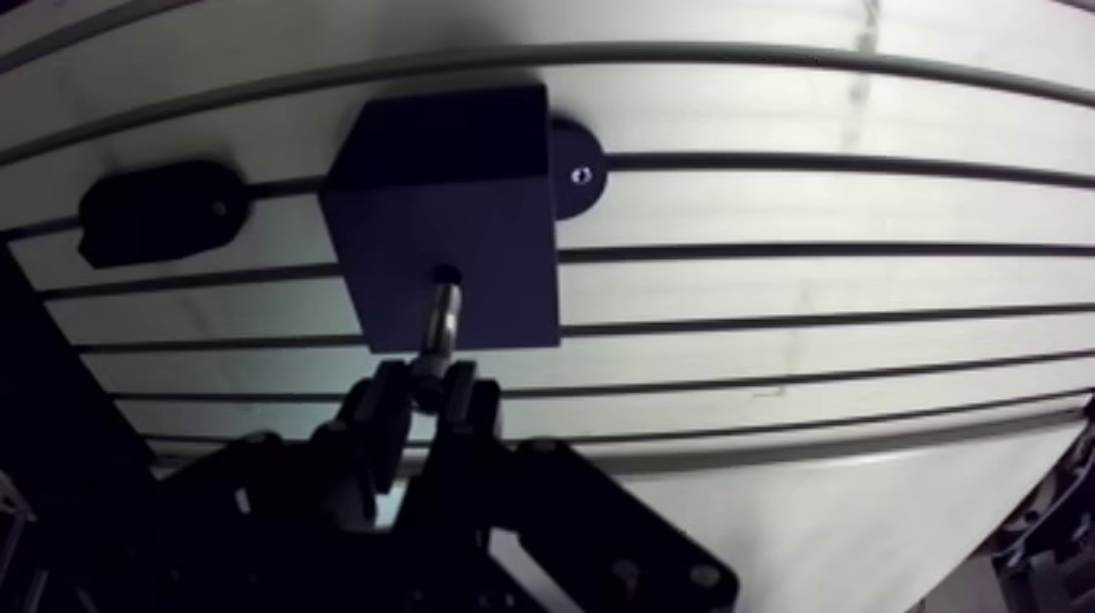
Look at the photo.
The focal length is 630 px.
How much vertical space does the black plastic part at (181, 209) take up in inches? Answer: 0.9 inches
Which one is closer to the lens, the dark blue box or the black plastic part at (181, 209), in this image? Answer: the dark blue box
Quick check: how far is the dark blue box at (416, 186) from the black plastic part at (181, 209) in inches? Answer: 5.7 inches
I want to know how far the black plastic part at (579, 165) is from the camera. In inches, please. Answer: 9.7 inches
